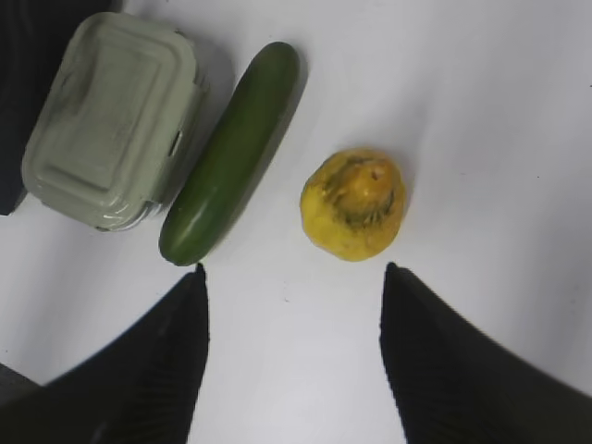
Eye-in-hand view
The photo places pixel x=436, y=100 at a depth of 33 cm.
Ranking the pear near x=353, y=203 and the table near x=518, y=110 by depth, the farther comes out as the table.
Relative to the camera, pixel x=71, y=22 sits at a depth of 34 cm.
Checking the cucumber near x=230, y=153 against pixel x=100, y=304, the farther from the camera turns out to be pixel x=100, y=304.
